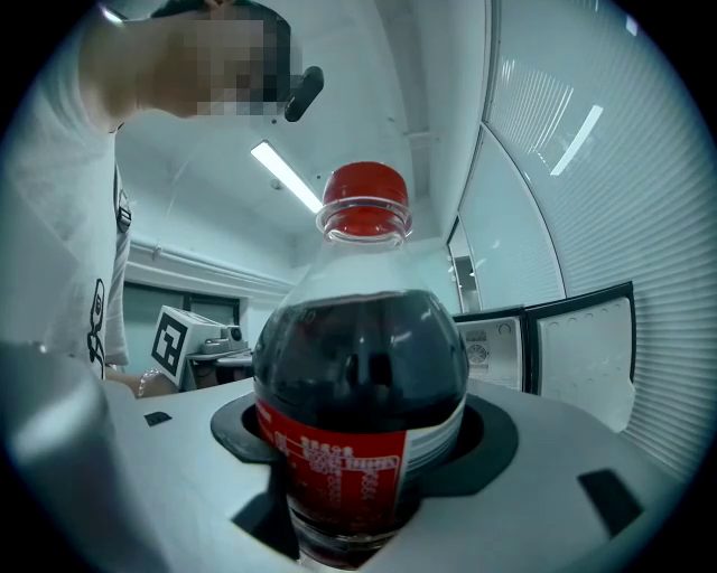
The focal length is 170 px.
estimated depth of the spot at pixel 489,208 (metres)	1.0
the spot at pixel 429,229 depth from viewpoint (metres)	2.7
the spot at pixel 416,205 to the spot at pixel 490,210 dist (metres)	2.1
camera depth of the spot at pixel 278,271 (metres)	3.0
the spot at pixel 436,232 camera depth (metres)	2.6
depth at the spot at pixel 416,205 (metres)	2.8
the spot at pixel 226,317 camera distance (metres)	2.4
